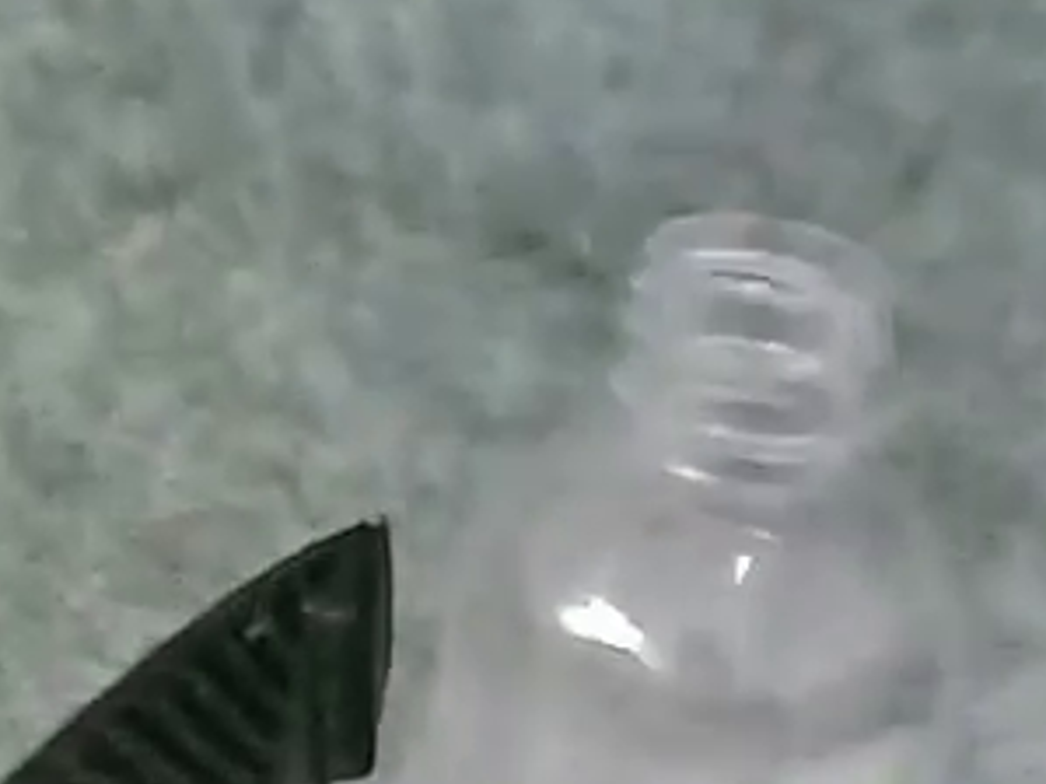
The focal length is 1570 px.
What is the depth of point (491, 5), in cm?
13.1
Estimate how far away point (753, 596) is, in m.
0.146
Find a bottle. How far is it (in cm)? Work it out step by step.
Position in the image: (680, 733)
Edge pixels: (432, 691), (950, 696)
Apparent size = √((950 - 432)² + (696 - 691)²) = 518 px
Actual size ≈ 5.2 cm
Distance = focal length × actual size / apparent size = 1570 × 5.2 / 518 = 15.8 cm
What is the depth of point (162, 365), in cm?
14.1
